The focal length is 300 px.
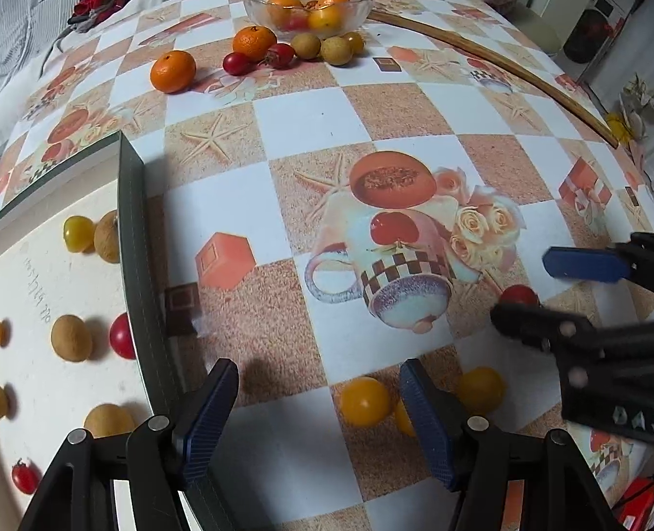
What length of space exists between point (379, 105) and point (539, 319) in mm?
171

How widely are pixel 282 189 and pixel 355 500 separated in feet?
0.54

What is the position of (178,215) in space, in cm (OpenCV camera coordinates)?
(-8.3, -2.9, 15.2)

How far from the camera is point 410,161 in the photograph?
0.567 feet

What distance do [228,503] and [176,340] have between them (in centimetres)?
8.5

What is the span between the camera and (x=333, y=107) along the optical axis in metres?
0.19

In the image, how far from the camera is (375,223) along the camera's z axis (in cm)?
15.6

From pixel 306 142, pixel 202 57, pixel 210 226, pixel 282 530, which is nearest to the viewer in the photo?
pixel 282 530

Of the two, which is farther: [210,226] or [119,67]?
[119,67]

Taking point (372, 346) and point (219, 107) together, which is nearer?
point (372, 346)

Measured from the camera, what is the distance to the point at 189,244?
5.76 inches

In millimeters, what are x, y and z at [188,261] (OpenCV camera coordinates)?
(-72, -3, 143)

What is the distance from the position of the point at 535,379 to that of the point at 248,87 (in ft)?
0.90

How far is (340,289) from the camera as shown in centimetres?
14.2

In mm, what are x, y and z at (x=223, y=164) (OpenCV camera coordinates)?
(-62, -62, 165)

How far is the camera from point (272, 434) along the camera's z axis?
117mm

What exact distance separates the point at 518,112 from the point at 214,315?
11.62 inches

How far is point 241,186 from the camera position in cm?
16.0

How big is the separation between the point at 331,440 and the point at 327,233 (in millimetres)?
101

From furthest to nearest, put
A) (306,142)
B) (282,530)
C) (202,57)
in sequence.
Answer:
(202,57) > (306,142) > (282,530)

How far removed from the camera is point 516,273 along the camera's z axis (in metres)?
0.15

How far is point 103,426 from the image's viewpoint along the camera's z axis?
8.9 cm

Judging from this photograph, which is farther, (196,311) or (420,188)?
(420,188)
